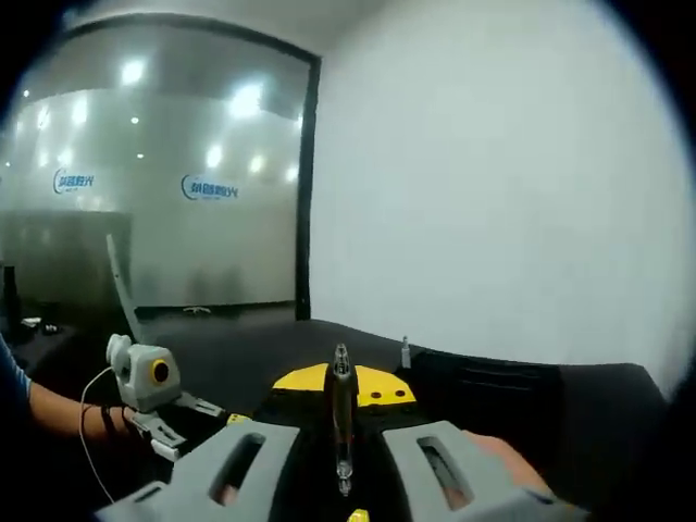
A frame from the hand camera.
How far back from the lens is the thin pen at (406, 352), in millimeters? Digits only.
271
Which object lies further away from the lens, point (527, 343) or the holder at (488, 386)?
point (527, 343)
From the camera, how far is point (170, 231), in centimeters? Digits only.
65.7
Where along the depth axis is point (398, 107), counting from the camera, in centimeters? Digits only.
65.9
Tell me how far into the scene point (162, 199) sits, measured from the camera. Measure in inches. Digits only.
24.7
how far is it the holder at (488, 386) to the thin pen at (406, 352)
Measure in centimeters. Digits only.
11.7
